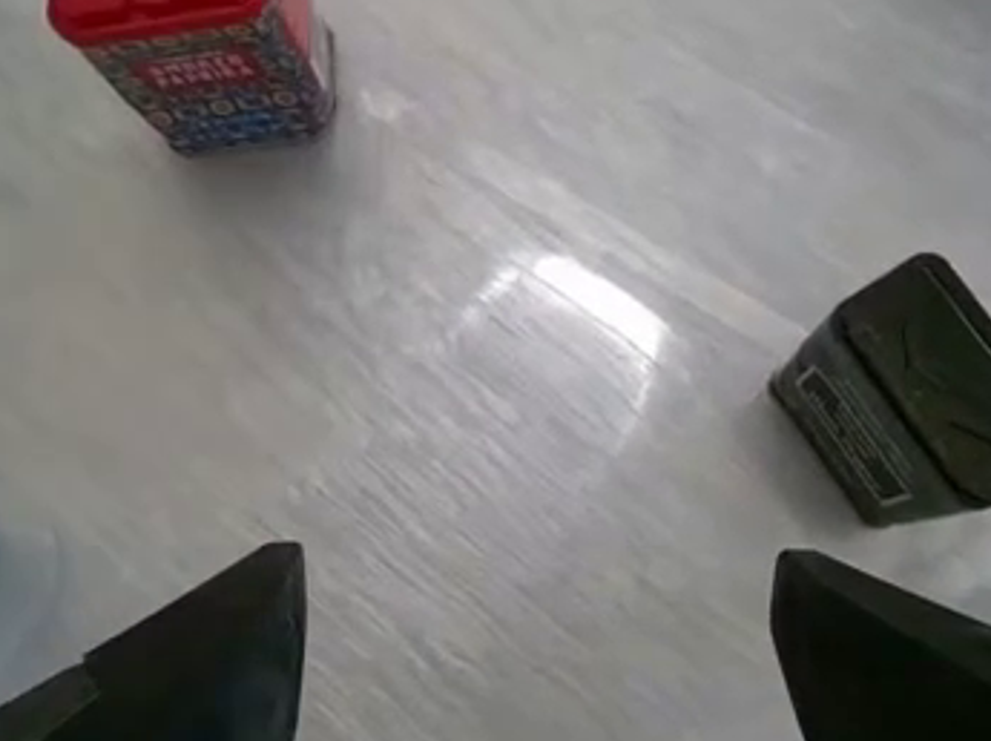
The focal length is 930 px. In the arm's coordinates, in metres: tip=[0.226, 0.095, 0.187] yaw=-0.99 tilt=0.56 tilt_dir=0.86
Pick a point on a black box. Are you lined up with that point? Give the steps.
Black box: at (929, 394)
Where the gripper would land: (598, 587)
Offset right in the image: about 0.079 m
Offset up in the image: about 0.044 m
Image right, in the arm's axes = (cos(yaw), sin(yaw)) = (cos(-0.99), sin(-0.99)) = (0.549, -0.836)
Image up, in the arm's axes = (-sin(yaw), cos(yaw)) = (0.836, 0.549)
Move = offset right * image right + offset up * image up = 0.079 * (0.549, -0.836) + 0.044 * (0.836, 0.549) = (0.080, -0.042) m
Target = tip + move = (0.226, 0.095) + (0.080, -0.042) = (0.306, 0.053) m
Distance to move = sqrt(0.080^2 + (-0.042)^2) = 0.090 m
Lined up (within 0.02 m)? 0.090 >= 0.02, so no
